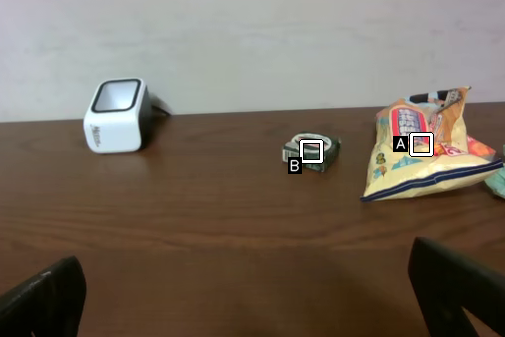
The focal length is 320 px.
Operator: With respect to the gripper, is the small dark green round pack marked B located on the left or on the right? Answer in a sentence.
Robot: Relative to the end effector, the small dark green round pack marked B falls on the right.
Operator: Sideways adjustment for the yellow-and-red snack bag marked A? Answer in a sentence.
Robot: The side offset from the fingertips to the yellow-and-red snack bag marked A works out to 8.5 inches to the right.
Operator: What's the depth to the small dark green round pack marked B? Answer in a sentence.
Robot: The distance between the lens and the small dark green round pack marked B is 17.0 inches.
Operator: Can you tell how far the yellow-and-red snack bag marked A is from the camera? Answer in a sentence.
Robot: The z-distance from the camera to the yellow-and-red snack bag marked A is 14.7 inches.
